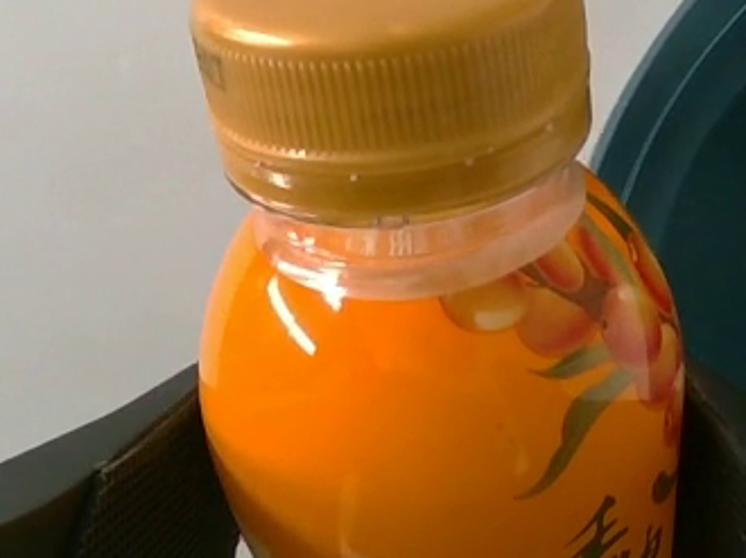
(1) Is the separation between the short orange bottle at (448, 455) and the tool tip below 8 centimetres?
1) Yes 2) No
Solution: 1) Yes
